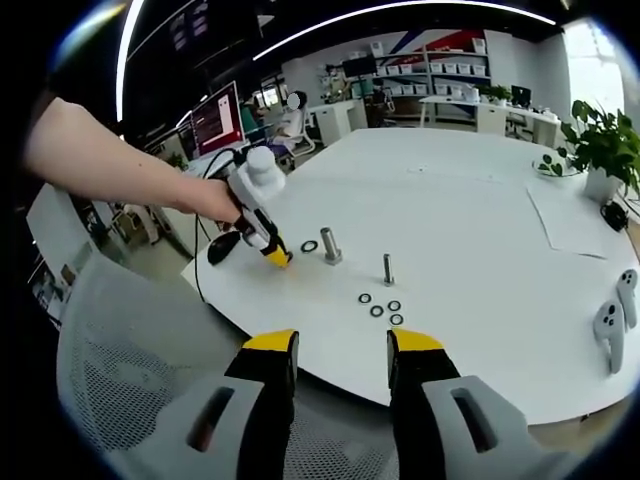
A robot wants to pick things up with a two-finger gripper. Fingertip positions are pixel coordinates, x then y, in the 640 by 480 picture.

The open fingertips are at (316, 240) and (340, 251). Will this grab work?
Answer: Yes

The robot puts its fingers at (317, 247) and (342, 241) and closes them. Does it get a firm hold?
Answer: Yes

